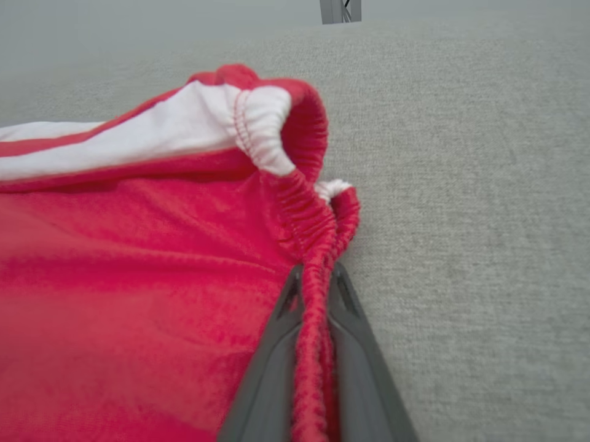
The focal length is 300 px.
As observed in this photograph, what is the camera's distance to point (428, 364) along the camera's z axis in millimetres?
80

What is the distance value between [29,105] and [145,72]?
9.5 cm

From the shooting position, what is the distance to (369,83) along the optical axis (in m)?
0.176

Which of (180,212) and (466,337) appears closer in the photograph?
(466,337)

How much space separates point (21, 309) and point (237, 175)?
0.090m

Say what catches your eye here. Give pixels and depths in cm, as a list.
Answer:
- gathered red waistband (314, 245): 9.7 cm

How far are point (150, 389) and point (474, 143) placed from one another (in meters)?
0.150

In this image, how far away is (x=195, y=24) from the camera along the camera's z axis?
1.903 ft

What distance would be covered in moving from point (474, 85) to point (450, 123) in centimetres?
3.9

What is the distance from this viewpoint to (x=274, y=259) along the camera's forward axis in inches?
4.09

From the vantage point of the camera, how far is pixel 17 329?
10.2 cm

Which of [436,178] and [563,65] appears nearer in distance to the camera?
[436,178]

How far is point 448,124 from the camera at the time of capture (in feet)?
0.457

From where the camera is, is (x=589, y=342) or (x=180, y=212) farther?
(x=180, y=212)

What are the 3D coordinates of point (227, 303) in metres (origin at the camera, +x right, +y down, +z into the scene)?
(-0.022, 0.027, 0.097)

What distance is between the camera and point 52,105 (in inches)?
9.27

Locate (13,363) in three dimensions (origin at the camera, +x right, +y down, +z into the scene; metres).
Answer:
(-0.090, 0.046, 0.096)

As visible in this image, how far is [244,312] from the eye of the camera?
0.093 metres
